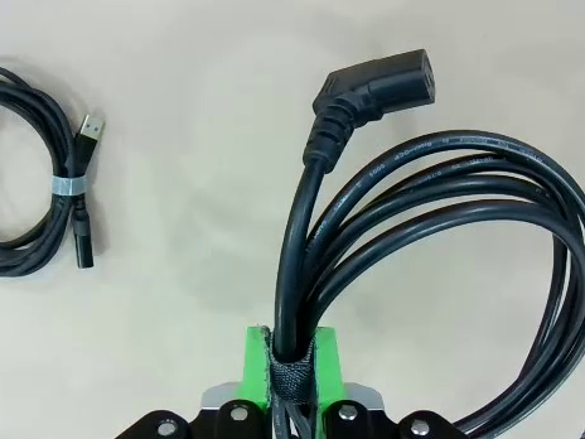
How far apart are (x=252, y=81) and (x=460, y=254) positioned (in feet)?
0.541

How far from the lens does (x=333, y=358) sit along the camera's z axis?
0.129 m

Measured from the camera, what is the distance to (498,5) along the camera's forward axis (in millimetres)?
235

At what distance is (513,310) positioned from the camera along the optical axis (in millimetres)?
285

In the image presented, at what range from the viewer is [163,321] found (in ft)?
0.945

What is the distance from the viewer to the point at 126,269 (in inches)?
10.98

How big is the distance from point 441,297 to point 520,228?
0.069 m

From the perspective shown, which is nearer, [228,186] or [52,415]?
[228,186]

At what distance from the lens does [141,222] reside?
271mm

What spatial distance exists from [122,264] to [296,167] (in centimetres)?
12.7

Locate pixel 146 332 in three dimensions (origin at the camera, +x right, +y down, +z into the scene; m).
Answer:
(-0.099, 0.076, 0.291)

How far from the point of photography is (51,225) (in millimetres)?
254

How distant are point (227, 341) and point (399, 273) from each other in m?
0.120

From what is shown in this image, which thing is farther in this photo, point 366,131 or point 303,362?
point 366,131

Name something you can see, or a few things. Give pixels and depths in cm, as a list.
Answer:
- angled plug (381, 82): 13.1 cm
- fabric wrap (293, 377): 13.9 cm

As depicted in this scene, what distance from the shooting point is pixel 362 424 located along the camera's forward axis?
0.100m

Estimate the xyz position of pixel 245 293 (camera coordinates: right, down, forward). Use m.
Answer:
(-0.030, 0.046, 0.282)

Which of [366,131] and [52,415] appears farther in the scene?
[52,415]
